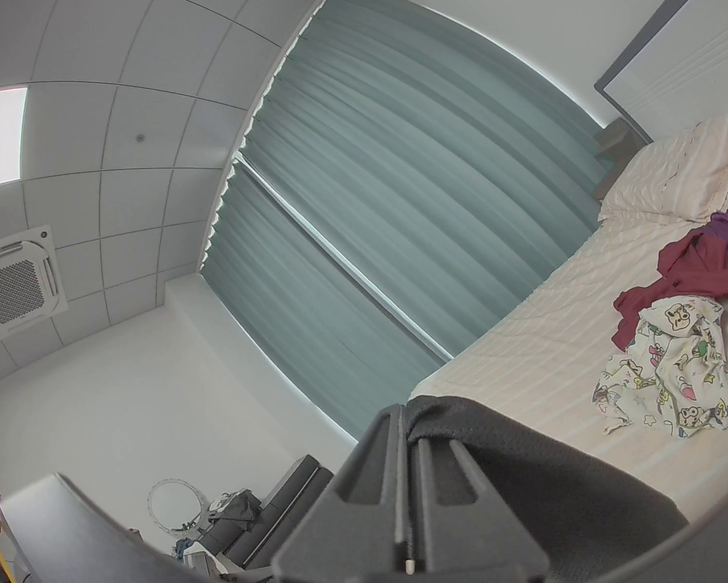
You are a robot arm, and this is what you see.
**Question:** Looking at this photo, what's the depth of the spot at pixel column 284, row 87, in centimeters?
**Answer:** 171.1 cm

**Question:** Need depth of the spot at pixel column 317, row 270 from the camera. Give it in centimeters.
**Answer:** 207.1 cm

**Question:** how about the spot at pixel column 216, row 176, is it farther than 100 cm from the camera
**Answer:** Yep

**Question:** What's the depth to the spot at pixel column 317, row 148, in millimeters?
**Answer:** 1747 mm

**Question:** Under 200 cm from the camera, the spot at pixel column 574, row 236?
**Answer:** Yep

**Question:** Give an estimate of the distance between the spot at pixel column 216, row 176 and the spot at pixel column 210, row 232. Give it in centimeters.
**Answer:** 70.3 cm

